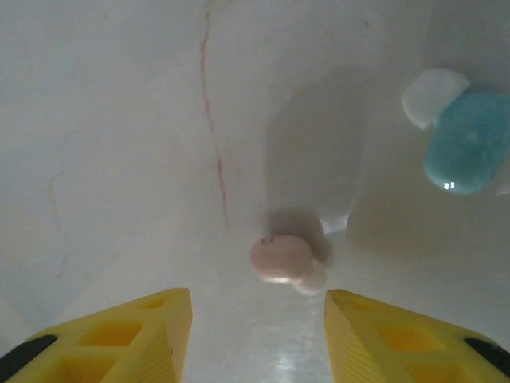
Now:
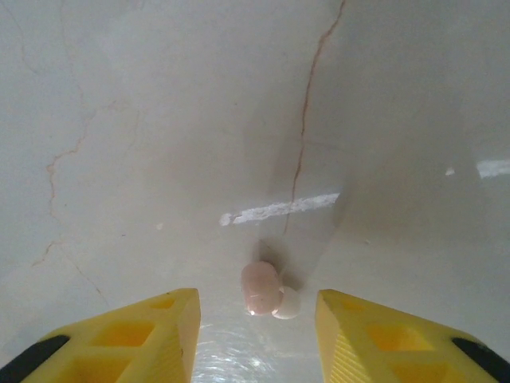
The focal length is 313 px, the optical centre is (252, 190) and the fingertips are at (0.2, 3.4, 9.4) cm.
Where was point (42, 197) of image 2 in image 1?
[47, 215]
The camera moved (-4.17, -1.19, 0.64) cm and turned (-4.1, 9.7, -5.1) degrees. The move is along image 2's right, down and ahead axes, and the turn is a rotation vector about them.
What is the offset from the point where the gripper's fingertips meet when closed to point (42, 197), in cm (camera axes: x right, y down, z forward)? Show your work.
Match in image 1: (47, 215)
Lens distortion: small
Without the rotation = (47, 215) rotated by (4.1, -9.7, 5.1) degrees = (-39, 171)
Shift in x = -39 − 42 = -81 px
Pixels from centre = -39 − 252 = -291 px
Depth = (focal length × move right − pixels from centre × move ahead) / shift = (313 × (-4.17) − (-291) × 0.64) / (-81) = (-1305.21 − (-186.24)) / (-81) = -1118.97 / (-81) = 13.8 cm
Right of the camera = (x − centre x) × depth / focal length = (42 − 252) × 13.8 / 313 = -9.3 cm
Down from the camera = (y − centre y) × depth / focal length = (197 − 190) × 13.8 / 313 = 0.3 cm
Offset = (right, down, depth) − fingertips = (-9.3, 0.3, 13.8) − (0.2, 3.4, 9.4) = (-9.5, -3.1, 4.4) cm
Would closing now pinch that exact spot? no
